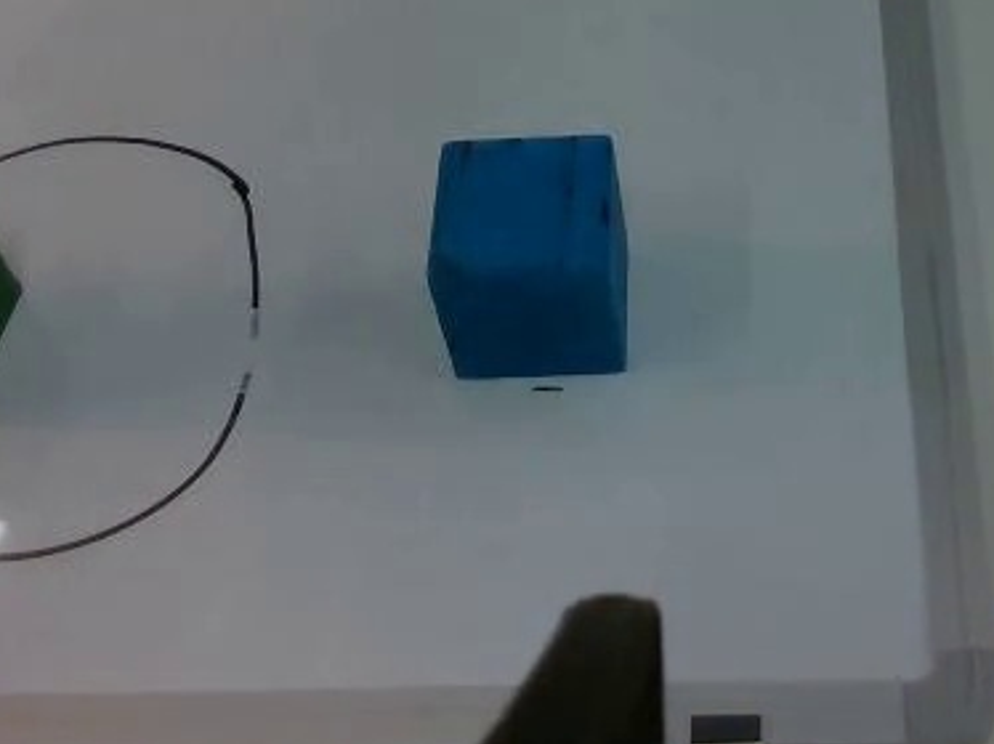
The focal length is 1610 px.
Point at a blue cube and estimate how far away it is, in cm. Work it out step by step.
Pixel: (530, 235)
Opposite edges: (523, 138), (531, 374)
Apparent span = sqrt((531 - 523)^2 + (374 - 138)^2) = 236 px
True span: about 6.7 cm
Distance from the camera = focal length * true span / apparent span = 1610 * 6.7 / 236 = 45.7 cm
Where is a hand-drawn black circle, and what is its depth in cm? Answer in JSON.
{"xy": [70, 142], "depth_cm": 53.7}
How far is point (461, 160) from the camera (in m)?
0.447
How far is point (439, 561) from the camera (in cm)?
42.8
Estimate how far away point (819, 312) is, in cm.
47.4
